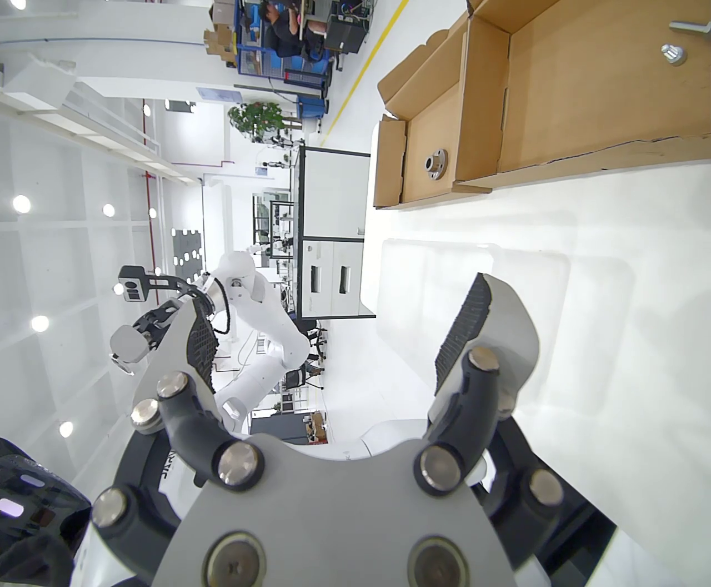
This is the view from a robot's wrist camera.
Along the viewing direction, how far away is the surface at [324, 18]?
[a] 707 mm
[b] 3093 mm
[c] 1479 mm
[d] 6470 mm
b
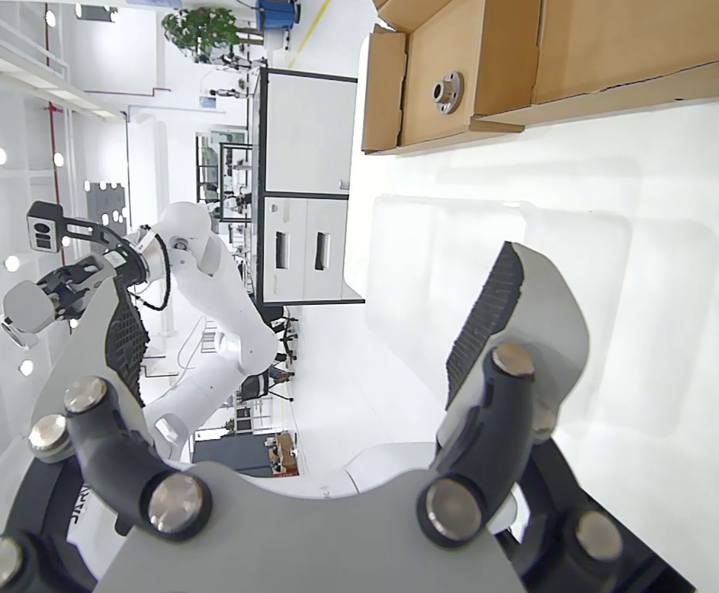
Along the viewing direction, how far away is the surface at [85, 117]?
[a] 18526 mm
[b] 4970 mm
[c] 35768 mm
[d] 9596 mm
b
